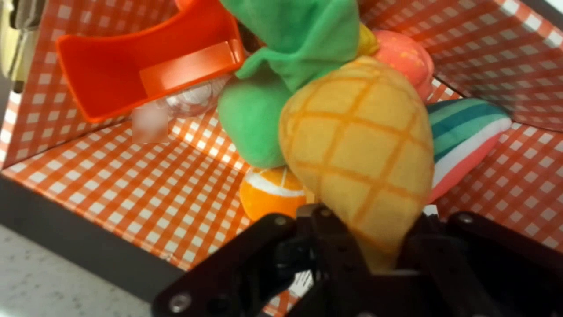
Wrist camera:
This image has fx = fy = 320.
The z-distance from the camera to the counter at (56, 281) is 12.1 cm.
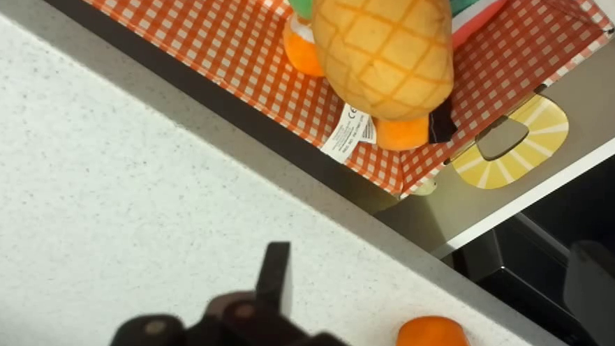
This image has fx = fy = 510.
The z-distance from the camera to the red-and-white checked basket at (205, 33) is 34.2 cm.
